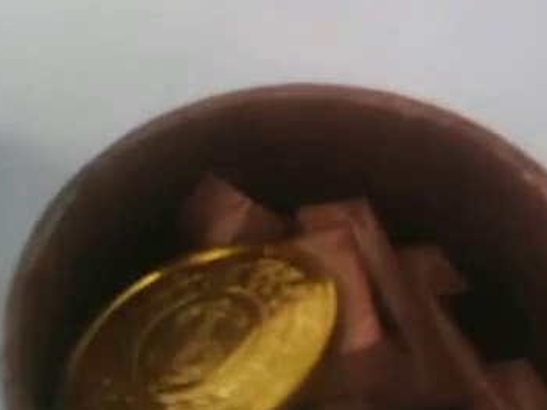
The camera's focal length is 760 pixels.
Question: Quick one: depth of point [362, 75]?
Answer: 220mm

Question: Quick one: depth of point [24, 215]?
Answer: 185mm

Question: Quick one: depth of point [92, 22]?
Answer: 238mm

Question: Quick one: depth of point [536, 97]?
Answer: 213mm

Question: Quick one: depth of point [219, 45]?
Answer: 230mm

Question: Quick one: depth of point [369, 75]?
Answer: 220mm

